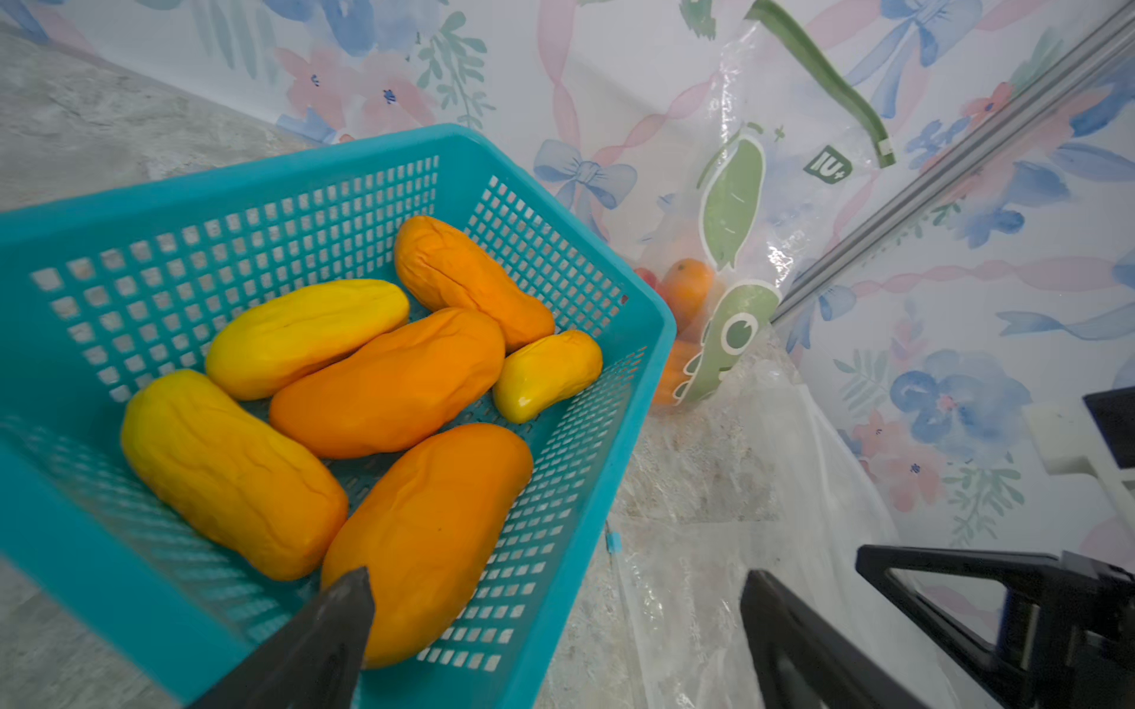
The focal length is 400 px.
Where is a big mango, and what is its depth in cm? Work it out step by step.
Pixel: (242, 481)
Opposite edges: (130, 402), (328, 545)
Size in pixels = sqrt((328 - 130)^2 + (545 - 402)^2) = 244 px
True size: about 11.3 cm
Depth = focal length * true size / size in pixels = 400 * 11.3 / 244 = 18.5 cm
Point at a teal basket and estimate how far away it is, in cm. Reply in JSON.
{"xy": [132, 269], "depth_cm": 18.2}
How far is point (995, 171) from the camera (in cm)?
57.1
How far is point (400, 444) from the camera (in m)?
0.24
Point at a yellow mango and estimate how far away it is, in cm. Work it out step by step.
Pixel: (297, 333)
Opposite edges: (286, 294), (323, 367)
Size in pixels = sqrt((323 - 286)^2 + (367 - 294)^2) = 82 px
True size: about 4.7 cm
Depth = focal length * true size / size in pixels = 400 * 4.7 / 82 = 22.9 cm
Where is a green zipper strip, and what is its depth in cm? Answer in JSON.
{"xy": [778, 25], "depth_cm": 27.4}
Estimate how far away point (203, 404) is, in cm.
19.7
